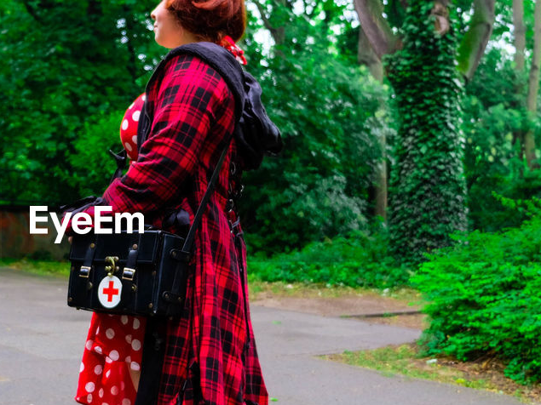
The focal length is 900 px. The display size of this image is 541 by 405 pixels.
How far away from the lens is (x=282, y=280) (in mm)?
13710

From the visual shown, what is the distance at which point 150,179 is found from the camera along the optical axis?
102 inches

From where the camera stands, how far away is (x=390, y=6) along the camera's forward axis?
25534 millimetres

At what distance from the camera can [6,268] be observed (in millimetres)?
15576

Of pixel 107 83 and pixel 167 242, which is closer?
pixel 167 242

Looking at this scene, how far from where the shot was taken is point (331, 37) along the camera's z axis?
2791 centimetres

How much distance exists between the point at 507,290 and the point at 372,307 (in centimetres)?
418

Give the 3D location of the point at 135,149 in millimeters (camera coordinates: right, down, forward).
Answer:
(-425, -168, 2815)

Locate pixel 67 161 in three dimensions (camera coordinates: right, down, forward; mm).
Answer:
(-3651, -750, 16029)

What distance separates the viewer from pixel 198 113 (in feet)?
8.61

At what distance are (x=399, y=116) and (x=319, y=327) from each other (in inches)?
250

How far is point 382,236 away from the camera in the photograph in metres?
16.2

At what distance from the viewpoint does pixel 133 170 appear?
2591 millimetres

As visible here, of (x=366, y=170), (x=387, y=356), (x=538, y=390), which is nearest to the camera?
(x=538, y=390)

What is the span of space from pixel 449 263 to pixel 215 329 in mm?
4857

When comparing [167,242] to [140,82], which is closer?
[167,242]

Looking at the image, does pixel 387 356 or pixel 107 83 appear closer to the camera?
pixel 387 356

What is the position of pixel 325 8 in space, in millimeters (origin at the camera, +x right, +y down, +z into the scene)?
(1649, -5886, 27950)

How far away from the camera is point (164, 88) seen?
8.87ft

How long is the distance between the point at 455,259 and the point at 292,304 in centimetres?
416

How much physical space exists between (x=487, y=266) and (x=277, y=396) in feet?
7.63

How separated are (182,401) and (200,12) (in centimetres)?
118

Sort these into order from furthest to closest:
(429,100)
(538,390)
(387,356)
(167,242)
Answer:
1. (429,100)
2. (387,356)
3. (538,390)
4. (167,242)
